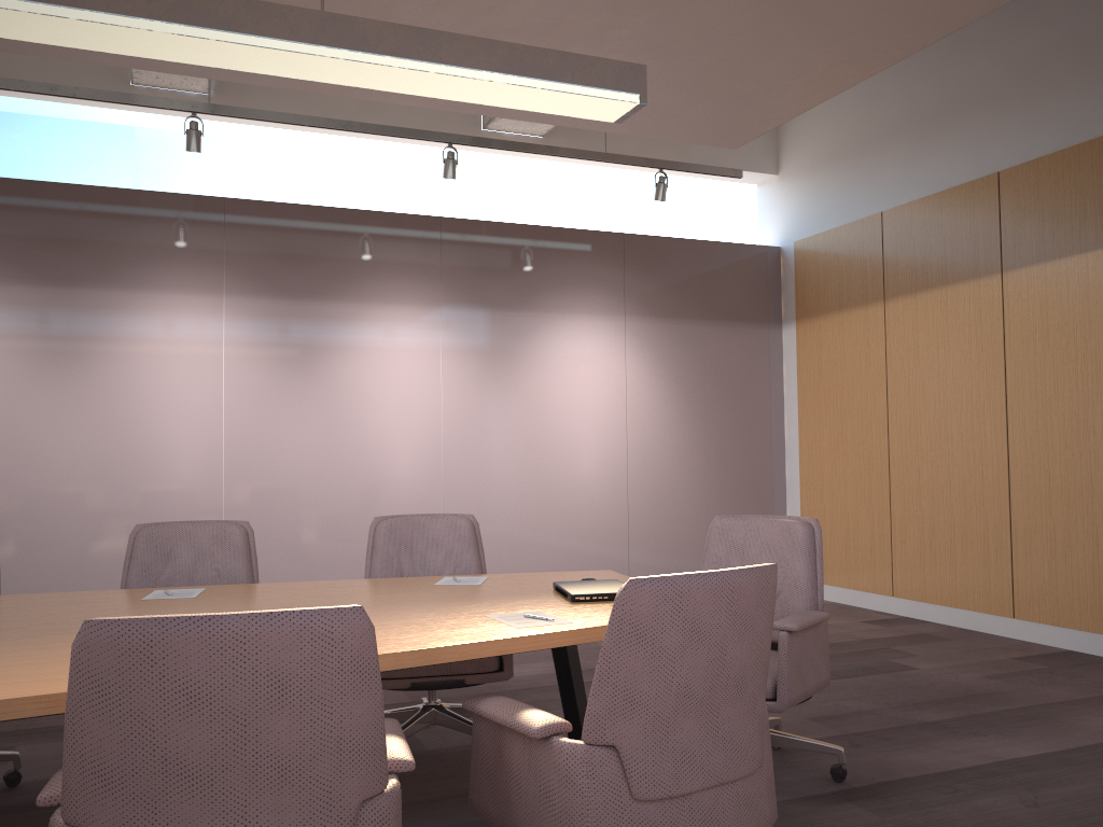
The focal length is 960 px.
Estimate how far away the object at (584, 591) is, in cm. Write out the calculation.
Opposite edges: (553, 585), (624, 583)
True span ≈ 23.2 cm
Span in pixels = √((624 - 553)² + (585 - 583)²) = 71 px
Depth = focal length × true span / span in pixels = 960 × 23.2 / 71 = 313.7 cm
